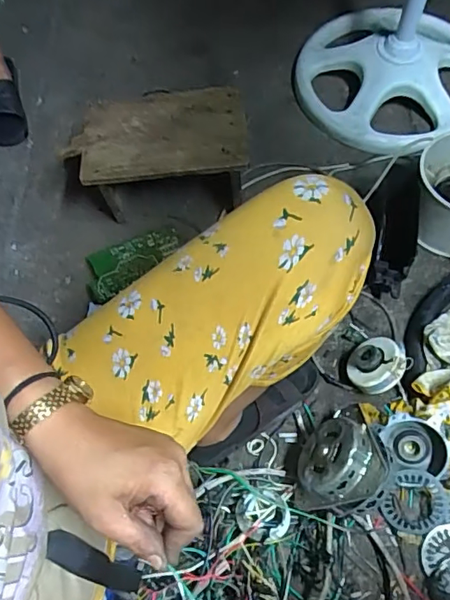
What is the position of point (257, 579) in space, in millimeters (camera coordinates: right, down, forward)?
(47, 398, 678)

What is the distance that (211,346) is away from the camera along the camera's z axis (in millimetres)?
448

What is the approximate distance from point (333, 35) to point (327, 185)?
948 mm

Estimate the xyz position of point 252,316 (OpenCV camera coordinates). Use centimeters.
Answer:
(2.4, 1.6, 43.9)

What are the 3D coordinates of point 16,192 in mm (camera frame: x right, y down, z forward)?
(-416, -210, 1038)

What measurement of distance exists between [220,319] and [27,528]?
0.22 metres

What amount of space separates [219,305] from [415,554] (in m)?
0.53

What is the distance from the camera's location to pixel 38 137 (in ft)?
3.74

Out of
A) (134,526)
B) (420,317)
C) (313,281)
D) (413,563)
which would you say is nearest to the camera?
(134,526)

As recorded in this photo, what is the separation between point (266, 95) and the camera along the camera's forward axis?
1.16 meters

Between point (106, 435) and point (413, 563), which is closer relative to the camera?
point (106, 435)

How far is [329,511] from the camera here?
2.216 feet

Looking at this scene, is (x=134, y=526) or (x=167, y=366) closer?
(x=134, y=526)

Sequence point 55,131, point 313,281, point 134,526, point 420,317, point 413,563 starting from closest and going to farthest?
point 134,526 → point 313,281 → point 413,563 → point 420,317 → point 55,131

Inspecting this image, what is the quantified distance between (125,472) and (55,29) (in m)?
1.29

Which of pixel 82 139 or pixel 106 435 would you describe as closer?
pixel 106 435

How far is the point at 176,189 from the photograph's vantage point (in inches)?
39.80

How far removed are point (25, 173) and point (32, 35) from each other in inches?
17.14

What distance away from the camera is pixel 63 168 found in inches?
42.06

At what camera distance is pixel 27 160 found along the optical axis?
1.06 meters

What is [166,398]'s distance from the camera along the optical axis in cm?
46.1

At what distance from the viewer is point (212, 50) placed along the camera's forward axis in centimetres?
129.2

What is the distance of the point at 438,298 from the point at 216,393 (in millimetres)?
552
